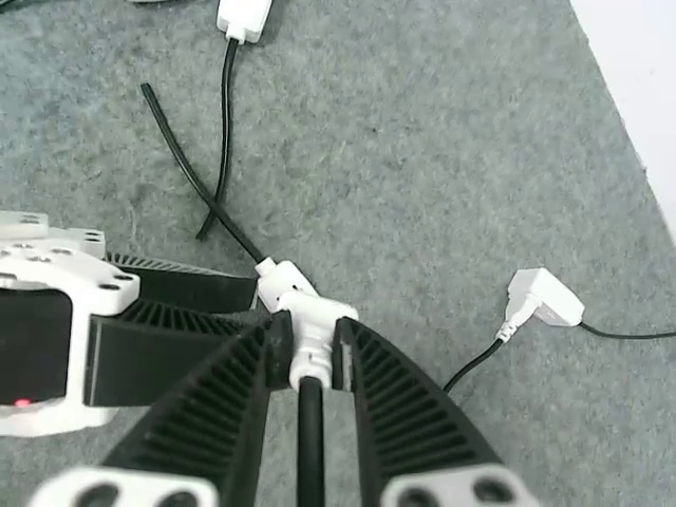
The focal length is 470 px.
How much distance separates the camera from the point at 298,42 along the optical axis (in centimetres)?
31.9

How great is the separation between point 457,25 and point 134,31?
22.6cm

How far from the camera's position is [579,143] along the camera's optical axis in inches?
15.21

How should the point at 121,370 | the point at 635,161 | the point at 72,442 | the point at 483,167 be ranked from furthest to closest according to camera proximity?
the point at 635,161
the point at 483,167
the point at 72,442
the point at 121,370

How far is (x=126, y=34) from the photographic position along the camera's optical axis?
0.940 feet

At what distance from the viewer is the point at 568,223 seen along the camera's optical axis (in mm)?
378

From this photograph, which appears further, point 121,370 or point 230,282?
point 230,282

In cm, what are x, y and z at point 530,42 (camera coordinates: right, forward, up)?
(14.4, 37.8, 16.7)

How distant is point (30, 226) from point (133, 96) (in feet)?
0.537

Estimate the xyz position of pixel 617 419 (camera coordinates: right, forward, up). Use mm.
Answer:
(214, 379, -132)

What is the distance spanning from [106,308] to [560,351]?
1.105 feet

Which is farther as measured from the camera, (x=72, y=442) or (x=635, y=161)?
(x=635, y=161)

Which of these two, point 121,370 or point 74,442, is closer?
point 121,370

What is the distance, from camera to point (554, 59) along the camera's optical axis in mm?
384

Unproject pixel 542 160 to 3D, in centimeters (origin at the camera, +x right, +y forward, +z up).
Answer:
(15.2, 37.4, 7.3)

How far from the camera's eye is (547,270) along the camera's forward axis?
0.369 metres

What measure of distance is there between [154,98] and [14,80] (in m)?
0.074

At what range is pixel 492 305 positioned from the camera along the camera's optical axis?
0.352 meters

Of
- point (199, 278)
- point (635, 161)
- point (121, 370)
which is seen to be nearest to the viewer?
point (121, 370)

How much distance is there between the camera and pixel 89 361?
0.122m

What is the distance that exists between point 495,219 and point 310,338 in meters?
0.262

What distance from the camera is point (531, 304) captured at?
1.092 feet

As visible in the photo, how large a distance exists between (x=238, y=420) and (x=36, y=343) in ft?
0.209
